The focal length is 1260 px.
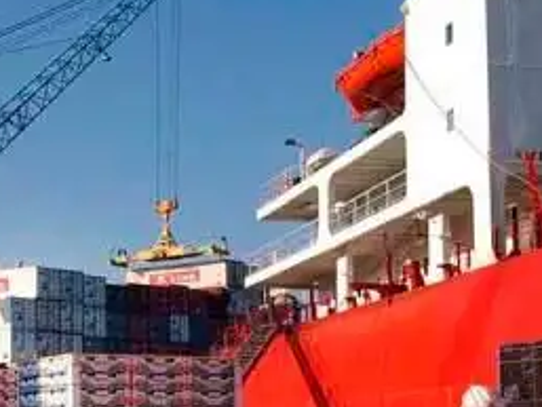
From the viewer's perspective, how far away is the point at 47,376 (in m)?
8.69

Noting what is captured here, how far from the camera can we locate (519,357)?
10.5m

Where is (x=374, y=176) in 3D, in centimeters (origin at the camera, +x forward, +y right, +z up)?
(2992, 242, 64)

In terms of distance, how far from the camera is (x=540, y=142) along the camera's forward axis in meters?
21.8

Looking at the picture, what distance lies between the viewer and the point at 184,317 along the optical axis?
43951 mm

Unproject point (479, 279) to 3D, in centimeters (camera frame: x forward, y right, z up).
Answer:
(2006, 328, -121)

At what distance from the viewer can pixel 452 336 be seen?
20.4 metres

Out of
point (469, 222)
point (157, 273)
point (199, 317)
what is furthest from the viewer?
point (157, 273)

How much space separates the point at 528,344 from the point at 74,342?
32826mm

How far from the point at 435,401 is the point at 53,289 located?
2308 cm

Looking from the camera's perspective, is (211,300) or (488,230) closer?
(488,230)

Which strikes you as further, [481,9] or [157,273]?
[157,273]

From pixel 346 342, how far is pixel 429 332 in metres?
4.07

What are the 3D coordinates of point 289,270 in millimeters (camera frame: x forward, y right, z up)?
(33038, 488, -1778)

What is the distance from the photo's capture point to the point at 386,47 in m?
27.3

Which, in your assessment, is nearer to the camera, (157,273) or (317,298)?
(317,298)

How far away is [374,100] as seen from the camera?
29.6 m

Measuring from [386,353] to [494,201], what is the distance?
11.6ft

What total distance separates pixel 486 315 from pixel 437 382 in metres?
1.73

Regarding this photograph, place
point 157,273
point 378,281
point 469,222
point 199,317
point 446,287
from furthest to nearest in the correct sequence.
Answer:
point 157,273 → point 199,317 → point 378,281 → point 469,222 → point 446,287

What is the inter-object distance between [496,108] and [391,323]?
171 inches

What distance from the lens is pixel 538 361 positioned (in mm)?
10168

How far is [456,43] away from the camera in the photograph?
2291cm
